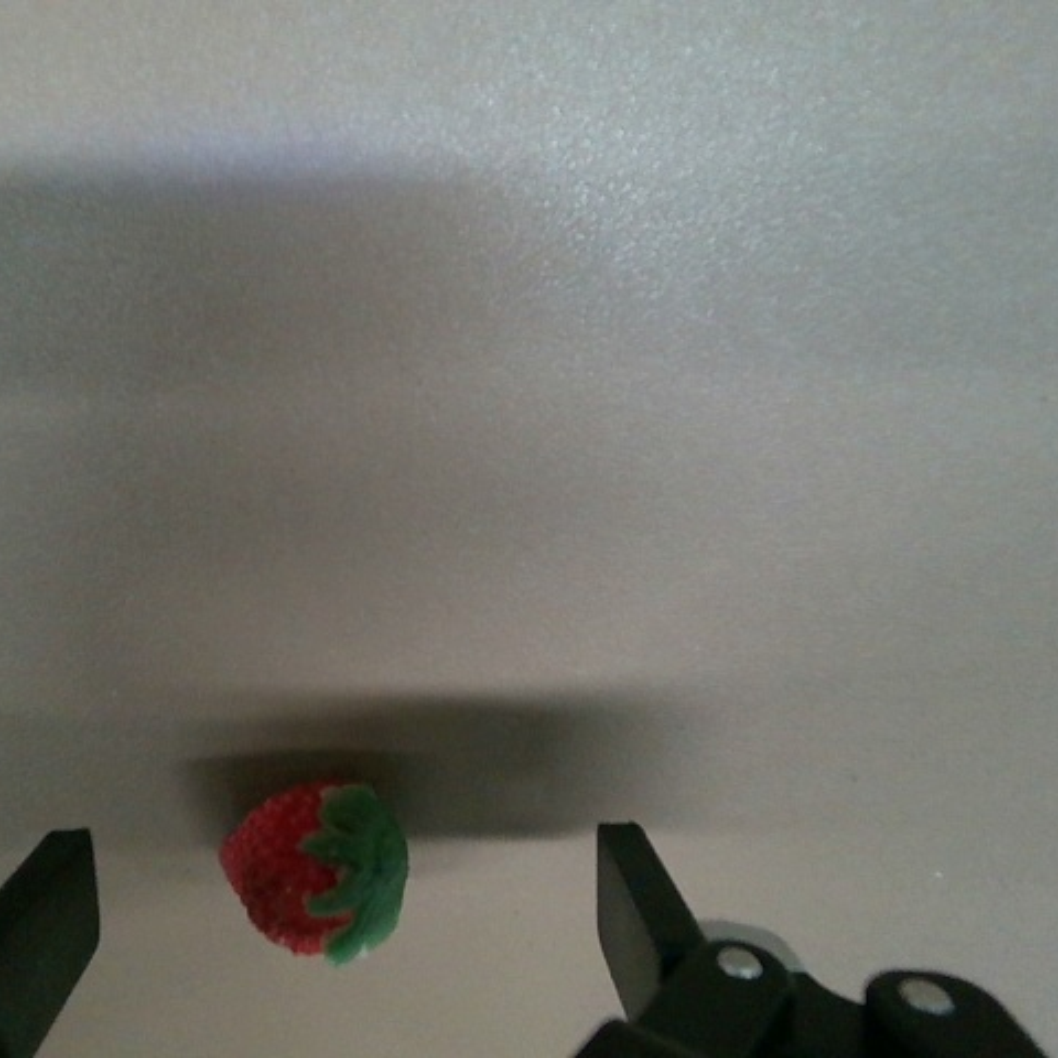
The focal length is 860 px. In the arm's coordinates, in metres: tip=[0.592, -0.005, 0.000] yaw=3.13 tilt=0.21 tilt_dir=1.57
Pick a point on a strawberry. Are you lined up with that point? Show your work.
Strawberry: at (318, 858)
Going straight down, the gripper lands at: (348, 842)
Error right in the image ~ -0.004 m
Error up in the image ~ 0.008 m
Image right, in the arm's axes = (cos(yaw), sin(yaw)) = (cos(3.13), sin(3.13)) = (-1.000, 0.012)
Image up, in the arm's axes = (-sin(yaw), cos(yaw)) = (-0.012, -1.000)
Move = error right * image right + error up * image up = -0.004 * (-1.000, 0.012) + 0.008 * (-0.012, -1.000) = (0.004, -0.008) m
New position = tip + move = (0.592, -0.005) + (0.004, -0.008) = (0.596, -0.013) m
Length of the move = sqrt(0.004**2 + (-0.008)**2) = 0.009 m
Lined up (within 0.02 m)? 0.009 < 0.02, so yes
